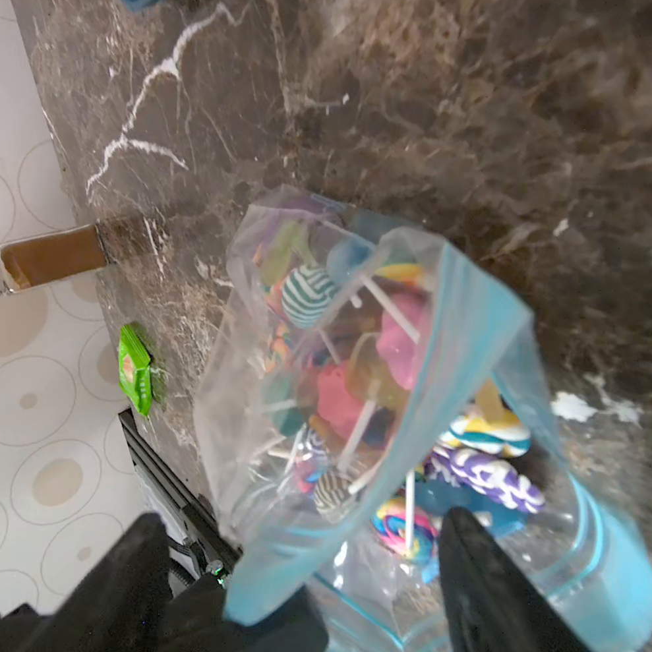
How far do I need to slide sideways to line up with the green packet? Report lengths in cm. left 16.1 centimeters
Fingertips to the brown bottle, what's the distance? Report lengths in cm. 37.8 centimeters
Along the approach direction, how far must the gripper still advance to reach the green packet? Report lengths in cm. 27.5 centimeters
